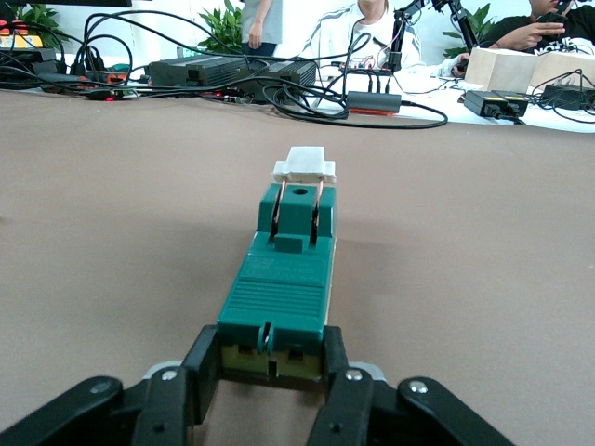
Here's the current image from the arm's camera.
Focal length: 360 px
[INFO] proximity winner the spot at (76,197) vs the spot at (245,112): the spot at (76,197)
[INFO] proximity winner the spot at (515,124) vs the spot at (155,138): the spot at (155,138)
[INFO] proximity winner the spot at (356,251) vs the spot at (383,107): the spot at (356,251)
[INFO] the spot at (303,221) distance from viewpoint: 19.3 centimetres
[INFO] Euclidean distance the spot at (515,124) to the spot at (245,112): 44.2 centimetres
